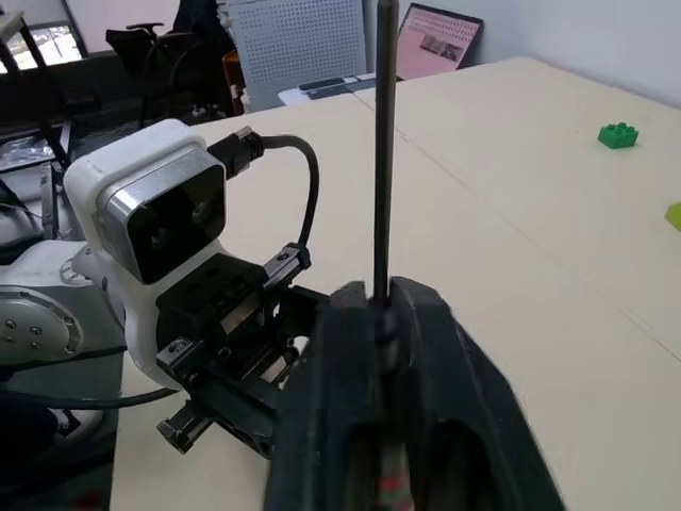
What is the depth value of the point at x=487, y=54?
105 centimeters
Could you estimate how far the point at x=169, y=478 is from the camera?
26 centimeters
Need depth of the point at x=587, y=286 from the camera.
35 centimeters
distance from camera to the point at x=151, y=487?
26 centimeters
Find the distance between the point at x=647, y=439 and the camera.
25 centimeters
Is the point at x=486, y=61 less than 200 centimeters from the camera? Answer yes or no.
yes
